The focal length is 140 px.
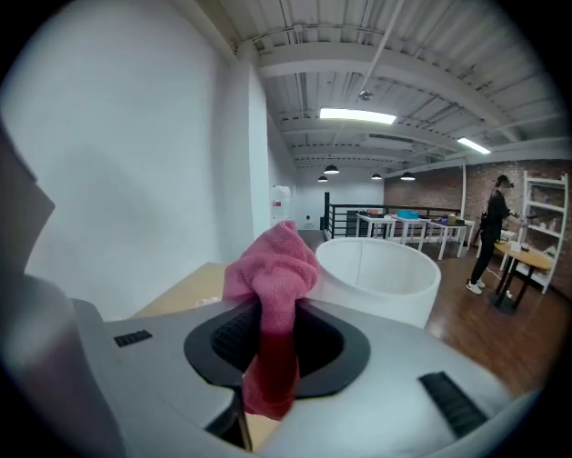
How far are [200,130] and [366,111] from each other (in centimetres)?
208.7

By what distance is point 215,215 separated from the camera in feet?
3.27

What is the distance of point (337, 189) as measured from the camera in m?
5.04

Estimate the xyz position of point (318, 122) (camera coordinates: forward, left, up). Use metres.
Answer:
(2.662, -0.781, 2.485)

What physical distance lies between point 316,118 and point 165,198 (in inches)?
135.99

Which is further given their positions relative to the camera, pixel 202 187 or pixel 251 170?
pixel 251 170

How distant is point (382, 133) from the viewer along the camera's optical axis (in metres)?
2.40

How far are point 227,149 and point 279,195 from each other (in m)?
0.90

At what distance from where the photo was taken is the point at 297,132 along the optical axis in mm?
2897

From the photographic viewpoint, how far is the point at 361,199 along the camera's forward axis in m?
4.99

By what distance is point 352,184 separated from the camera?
16.136ft

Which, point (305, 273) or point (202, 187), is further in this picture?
point (202, 187)

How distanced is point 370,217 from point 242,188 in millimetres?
2554

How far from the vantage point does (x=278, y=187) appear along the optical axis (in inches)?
68.68

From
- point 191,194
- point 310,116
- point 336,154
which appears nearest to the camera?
point 191,194

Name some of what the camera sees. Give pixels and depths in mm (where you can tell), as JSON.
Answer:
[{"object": "pink cloth", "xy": [275, 270], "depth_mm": 96}, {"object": "lamp", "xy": [379, 273]}]

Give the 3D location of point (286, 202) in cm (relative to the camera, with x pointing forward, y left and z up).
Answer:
(179.5, -1.2, 35.8)

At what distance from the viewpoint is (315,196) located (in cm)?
517.7
